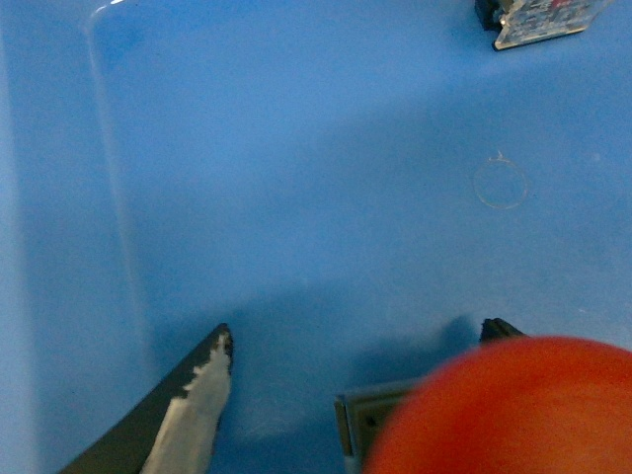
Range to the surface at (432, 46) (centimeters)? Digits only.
12.7
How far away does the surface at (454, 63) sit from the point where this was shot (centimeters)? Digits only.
12.5
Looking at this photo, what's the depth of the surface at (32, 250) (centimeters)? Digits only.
9.7
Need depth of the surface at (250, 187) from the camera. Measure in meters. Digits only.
0.119
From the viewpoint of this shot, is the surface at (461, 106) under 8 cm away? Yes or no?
No.
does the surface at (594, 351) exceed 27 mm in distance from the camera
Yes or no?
Yes.
